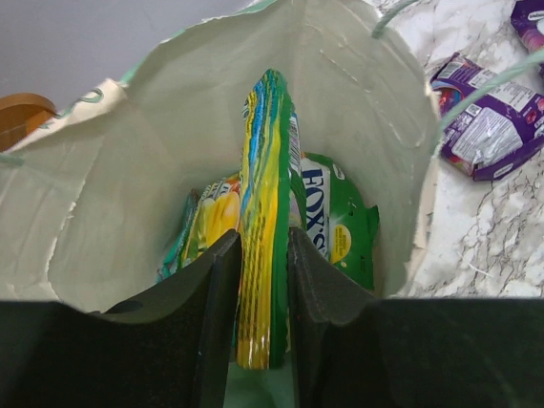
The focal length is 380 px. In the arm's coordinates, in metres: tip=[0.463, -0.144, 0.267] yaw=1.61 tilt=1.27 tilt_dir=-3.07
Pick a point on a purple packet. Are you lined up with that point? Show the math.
Purple packet: pixel (501, 130)
Where the gripper would land, going straight down: (263, 236)
Offset right in the picture ≈ 0.211 m
Offset up in the picture ≈ 0.157 m
Picture right, in the arm's axes = (cos(yaw), sin(yaw)) = (cos(1.61), sin(1.61)) = (-0.039, 0.999)
Picture up, in the arm's axes = (-sin(yaw), cos(yaw)) = (-0.999, -0.039)
Move = offset right × picture right + offset up × picture up = 0.211 × (-0.039, 0.999) + 0.157 × (-0.999, -0.039) = (-0.165, 0.205) m
New position = tip + move = (0.463, -0.144) + (-0.165, 0.205) = (0.298, 0.061) m
Length of the move = √((-0.165)² + 0.205²) = 0.263 m
Lined up (within 0.02 m)? 0.263 ≥ 0.02, so no
